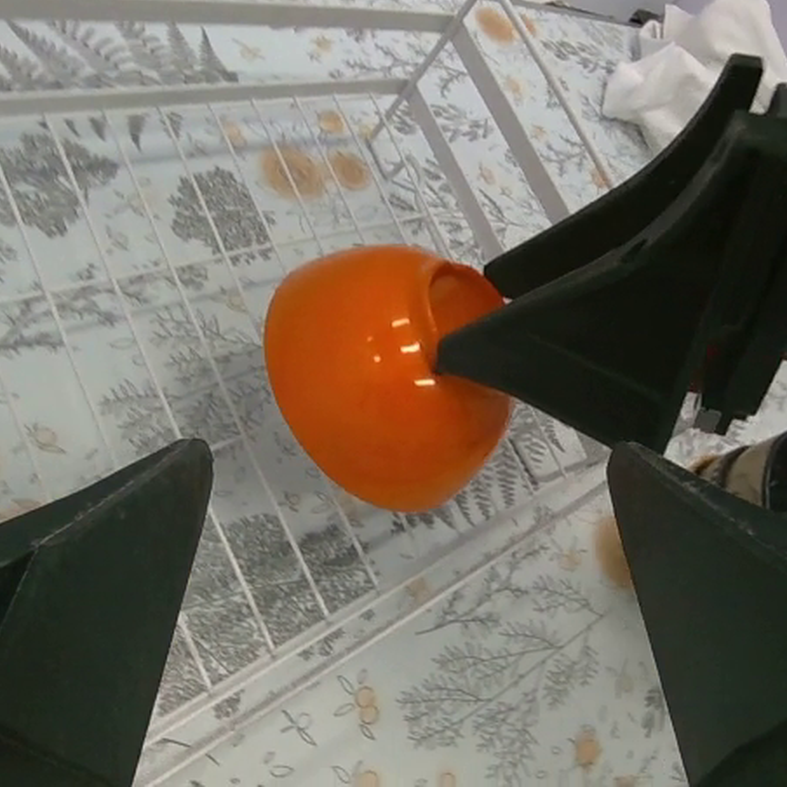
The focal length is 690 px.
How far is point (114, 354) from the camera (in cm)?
32.1
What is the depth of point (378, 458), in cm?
24.5
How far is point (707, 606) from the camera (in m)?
0.101
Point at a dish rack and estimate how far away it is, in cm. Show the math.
Position in the image: (63, 329)
Opposite edges: (241, 2), (241, 730)
Span in pixels = 730 - 2 = 728 px
Physical span: about 31.7 cm
Depth = focal length * physical span / span in pixels = 690 * 31.7 / 728 = 30.0 cm
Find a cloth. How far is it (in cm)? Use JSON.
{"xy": [655, 91], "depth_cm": 59.6}
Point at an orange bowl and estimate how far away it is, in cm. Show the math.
Position in the image: (403, 434)
Opposite edges: (377, 248), (399, 510)
Span in pixels = sqrt((399 - 377)^2 + (510 - 248)^2) = 263 px
Physical span: about 10.0 cm
Depth = focal length * physical span / span in pixels = 690 * 10.0 / 263 = 26.2 cm
